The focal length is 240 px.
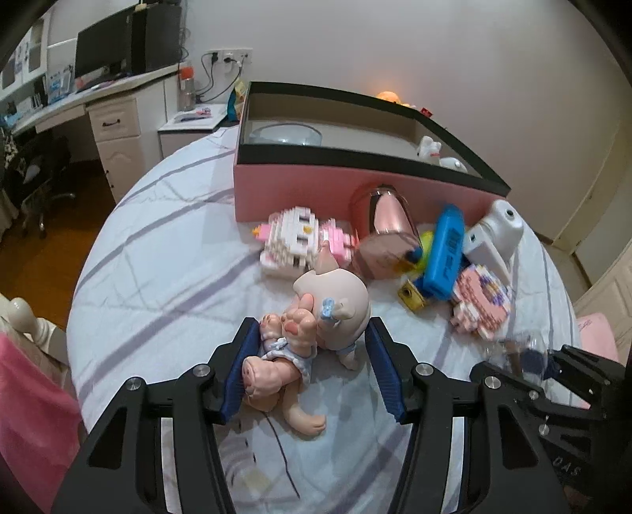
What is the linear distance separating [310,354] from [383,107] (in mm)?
389

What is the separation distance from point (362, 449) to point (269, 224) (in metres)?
0.136

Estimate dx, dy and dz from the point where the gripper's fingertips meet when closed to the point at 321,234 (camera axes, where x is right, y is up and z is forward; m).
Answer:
(0.007, 0.050, 0.014)

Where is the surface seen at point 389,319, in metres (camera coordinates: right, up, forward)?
(0.048, -0.036, 0.138)

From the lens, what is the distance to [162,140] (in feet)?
3.006

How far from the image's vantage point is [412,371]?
7.4 cm

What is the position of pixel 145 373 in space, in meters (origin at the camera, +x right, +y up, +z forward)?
(-0.080, -0.055, 0.089)

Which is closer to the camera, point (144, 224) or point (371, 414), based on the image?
point (371, 414)

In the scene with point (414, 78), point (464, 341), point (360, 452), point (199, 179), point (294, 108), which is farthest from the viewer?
point (414, 78)

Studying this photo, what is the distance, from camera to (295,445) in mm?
85

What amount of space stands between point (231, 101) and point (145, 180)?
108.9 cm

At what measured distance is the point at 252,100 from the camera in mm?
285

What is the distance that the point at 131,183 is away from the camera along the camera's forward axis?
0.926 meters

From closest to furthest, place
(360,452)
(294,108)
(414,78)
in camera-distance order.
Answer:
(360,452), (294,108), (414,78)

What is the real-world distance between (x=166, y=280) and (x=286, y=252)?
0.074 meters

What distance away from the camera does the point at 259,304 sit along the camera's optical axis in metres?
0.128

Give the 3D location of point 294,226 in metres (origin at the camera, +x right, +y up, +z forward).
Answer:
(-0.009, 0.019, 0.140)

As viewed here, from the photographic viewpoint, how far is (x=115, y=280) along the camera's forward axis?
0.116 metres

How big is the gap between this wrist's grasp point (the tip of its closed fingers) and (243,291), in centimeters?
4.1

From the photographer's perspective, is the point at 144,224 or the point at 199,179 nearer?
the point at 144,224

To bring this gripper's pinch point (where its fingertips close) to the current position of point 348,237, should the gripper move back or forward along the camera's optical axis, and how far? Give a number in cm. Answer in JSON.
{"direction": "forward", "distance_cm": 2.0}

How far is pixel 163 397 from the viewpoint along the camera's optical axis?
62 mm

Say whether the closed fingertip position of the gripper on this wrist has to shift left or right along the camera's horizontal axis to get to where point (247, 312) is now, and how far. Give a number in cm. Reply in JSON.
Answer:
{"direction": "left", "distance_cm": 3.3}

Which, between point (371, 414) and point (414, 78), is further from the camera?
point (414, 78)

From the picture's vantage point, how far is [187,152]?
22.5 centimetres

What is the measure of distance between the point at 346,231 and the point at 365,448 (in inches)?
5.77

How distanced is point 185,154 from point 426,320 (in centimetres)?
27.0
